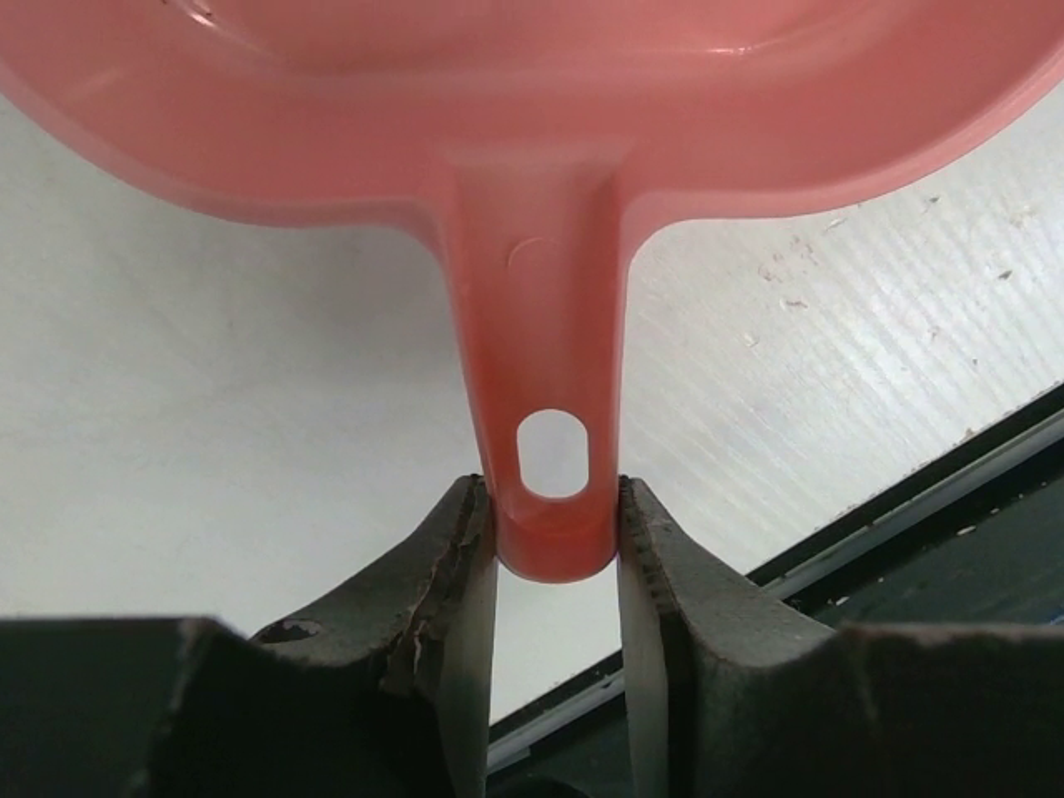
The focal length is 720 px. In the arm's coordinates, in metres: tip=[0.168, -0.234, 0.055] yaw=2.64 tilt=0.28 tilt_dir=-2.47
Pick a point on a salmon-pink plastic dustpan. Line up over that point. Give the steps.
Salmon-pink plastic dustpan: at (531, 128)
Going straight down, the gripper lands at: (561, 496)
Gap right in the image ≈ -0.004 m
Gap up in the image ≈ 0.074 m
Image right, in the arm's axes = (cos(yaw), sin(yaw)) = (cos(2.64), sin(2.64)) = (-0.877, 0.481)
Image up, in the arm's axes = (-sin(yaw), cos(yaw)) = (-0.481, -0.877)
Move = gap right × image right + gap up × image up = -0.004 × (-0.877, 0.481) + 0.074 × (-0.481, -0.877) = (-0.032, -0.067) m
Goal = tip + move = (0.168, -0.234) + (-0.032, -0.067) = (0.136, -0.301) m
Length of the move = √((-0.032)² + (-0.067)²) = 0.074 m
Lined up already (within 0.02 m)? 0.074 ≥ 0.02, so no
